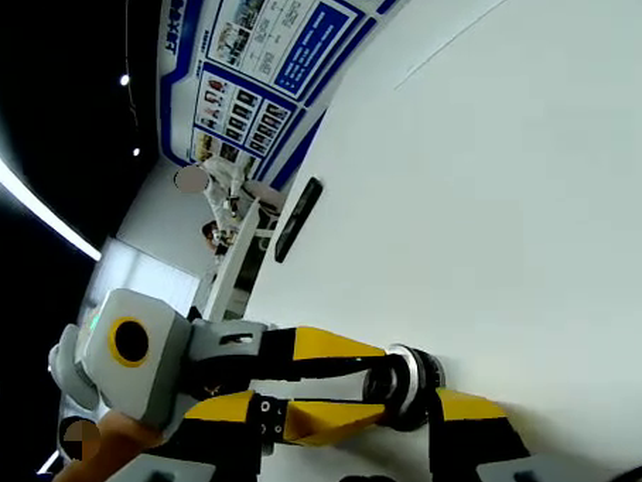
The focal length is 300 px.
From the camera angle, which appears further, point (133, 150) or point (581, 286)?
point (133, 150)

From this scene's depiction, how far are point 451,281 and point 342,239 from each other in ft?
0.566

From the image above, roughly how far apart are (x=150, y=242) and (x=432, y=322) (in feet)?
14.224

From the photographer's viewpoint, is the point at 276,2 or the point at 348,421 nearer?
the point at 348,421

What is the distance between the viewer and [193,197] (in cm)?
404.7

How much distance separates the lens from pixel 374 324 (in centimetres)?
19.3

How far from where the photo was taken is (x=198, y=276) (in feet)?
12.544

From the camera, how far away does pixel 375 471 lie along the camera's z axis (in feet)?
0.405

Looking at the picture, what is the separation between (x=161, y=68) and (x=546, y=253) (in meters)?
3.422

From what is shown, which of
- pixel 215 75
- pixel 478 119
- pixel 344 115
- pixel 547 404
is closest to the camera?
pixel 547 404

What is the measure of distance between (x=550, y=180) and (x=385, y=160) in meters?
0.206

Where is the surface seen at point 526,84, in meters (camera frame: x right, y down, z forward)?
(0.131, -0.106, 0.142)

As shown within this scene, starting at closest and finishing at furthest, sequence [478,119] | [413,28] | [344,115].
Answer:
[478,119] → [413,28] → [344,115]

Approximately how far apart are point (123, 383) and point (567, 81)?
0.299 meters

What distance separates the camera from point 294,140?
2.997 metres

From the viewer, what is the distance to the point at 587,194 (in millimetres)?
86

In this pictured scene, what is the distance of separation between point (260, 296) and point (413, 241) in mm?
425

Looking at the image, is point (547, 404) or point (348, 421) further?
point (348, 421)

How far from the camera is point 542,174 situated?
114mm

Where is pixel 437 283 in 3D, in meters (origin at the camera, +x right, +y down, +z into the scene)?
(0.064, 0.023, 0.155)

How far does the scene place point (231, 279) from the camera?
73.27 inches

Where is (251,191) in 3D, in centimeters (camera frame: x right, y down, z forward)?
(-55.6, -39.2, 230.7)

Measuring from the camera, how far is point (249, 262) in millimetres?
2207
